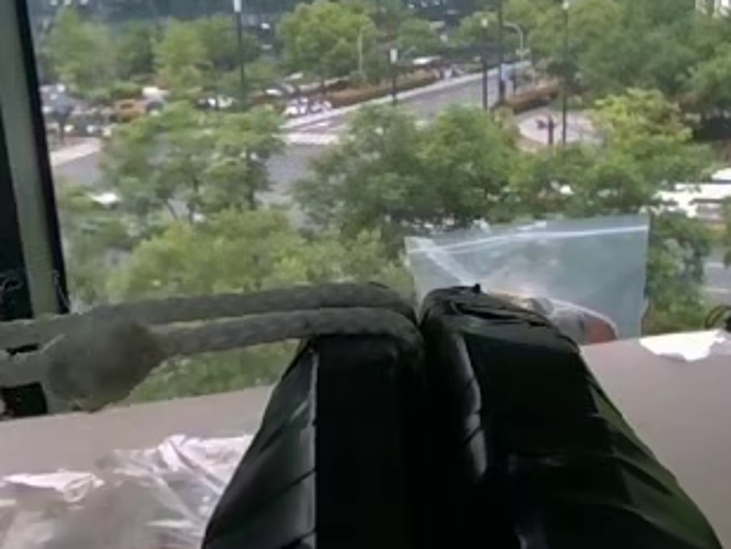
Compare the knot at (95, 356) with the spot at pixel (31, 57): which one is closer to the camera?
Looks like the knot at (95, 356).
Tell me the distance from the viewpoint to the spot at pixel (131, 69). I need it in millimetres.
Approximately 818 mm.
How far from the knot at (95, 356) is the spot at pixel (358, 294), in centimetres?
The distance is about 2.5 cm.
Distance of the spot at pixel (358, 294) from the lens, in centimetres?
About 8.8 cm.
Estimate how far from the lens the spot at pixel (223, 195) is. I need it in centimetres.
Roughly 87.1 cm.
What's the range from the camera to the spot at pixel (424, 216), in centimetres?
I'd estimate 91.2 cm.
